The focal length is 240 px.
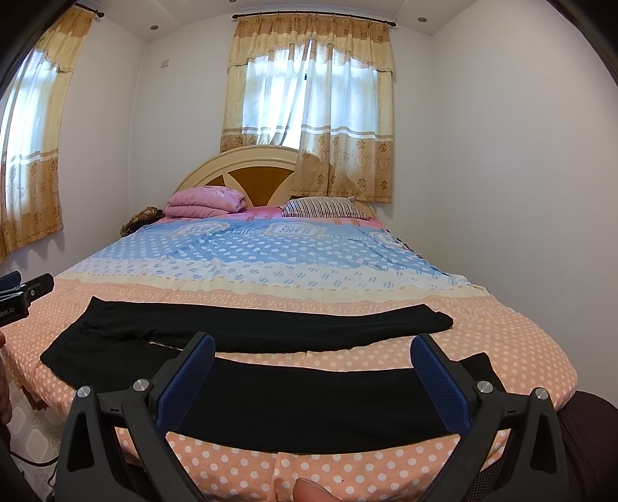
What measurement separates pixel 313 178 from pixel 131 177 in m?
1.913

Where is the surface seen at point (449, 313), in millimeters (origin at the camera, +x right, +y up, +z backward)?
(304, -104, -450)

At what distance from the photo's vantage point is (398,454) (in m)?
0.194

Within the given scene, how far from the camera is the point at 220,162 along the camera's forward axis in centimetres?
181.7

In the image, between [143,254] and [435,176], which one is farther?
[435,176]

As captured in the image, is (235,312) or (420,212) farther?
(420,212)

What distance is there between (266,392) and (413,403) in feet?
0.634

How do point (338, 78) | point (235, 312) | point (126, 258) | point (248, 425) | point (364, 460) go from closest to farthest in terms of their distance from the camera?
point (364, 460) < point (248, 425) < point (235, 312) < point (126, 258) < point (338, 78)

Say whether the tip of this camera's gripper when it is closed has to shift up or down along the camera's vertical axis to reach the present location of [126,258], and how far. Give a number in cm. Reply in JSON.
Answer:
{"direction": "up", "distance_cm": 6.7}

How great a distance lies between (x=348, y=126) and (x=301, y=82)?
1.921ft

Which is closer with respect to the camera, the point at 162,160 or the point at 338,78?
the point at 338,78

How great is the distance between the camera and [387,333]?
398mm

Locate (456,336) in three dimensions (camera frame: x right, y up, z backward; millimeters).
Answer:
(263, -128, -358)

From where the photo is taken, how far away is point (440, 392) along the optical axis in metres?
0.078

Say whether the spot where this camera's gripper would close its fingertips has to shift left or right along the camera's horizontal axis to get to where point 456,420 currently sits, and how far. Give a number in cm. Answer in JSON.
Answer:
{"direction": "right", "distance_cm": 5.2}

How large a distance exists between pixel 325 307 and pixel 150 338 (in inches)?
15.16

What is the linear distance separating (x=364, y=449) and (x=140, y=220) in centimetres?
213.9

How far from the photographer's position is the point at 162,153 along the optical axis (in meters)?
1.775

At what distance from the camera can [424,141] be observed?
1805 mm

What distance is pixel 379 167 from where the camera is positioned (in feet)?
6.128

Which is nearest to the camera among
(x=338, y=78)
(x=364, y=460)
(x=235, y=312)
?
(x=364, y=460)

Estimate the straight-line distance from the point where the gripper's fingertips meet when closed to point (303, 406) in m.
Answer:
0.193

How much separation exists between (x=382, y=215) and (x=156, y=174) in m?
2.227

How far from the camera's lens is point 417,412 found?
233 mm

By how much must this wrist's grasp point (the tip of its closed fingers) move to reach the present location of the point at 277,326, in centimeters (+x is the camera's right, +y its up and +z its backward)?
(-6.3, -7.6, -30.1)

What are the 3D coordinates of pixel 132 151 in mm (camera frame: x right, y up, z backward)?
(-1857, 1186, -1724)

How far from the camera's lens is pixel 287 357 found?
1.165ft
